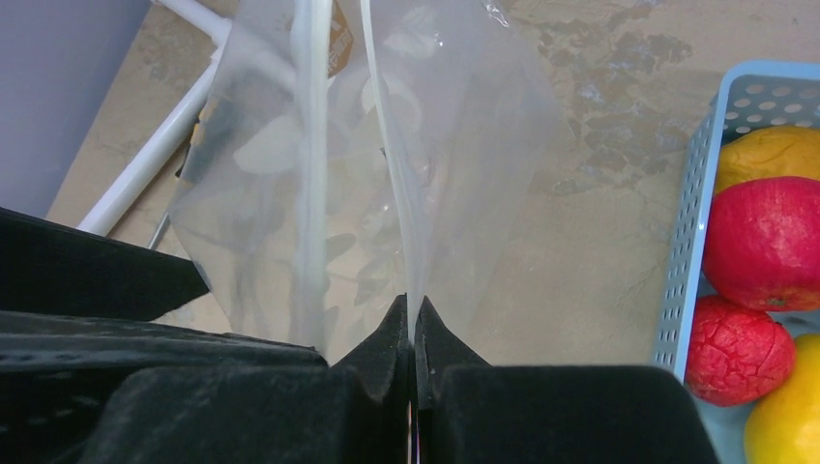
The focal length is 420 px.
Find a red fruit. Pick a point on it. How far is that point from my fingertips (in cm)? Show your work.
Where the fingertips would meet: pixel (412, 312), depth ≈ 14.8 cm
Red fruit: pixel (761, 248), depth ≈ 22.3 cm
Ahead = object depth - fingertip depth = 22.3 - 14.8 = 7.5 cm
Right of the fingertips ≈ 18.7 cm
Down from the fingertips ≈ -2.0 cm
Distance = √(ahead² + right² + down²) = √(7.5² + 18.7² + (-2.0)²) = 20.2 cm
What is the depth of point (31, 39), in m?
0.44
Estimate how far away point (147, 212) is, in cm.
44.7
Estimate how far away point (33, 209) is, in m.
0.48
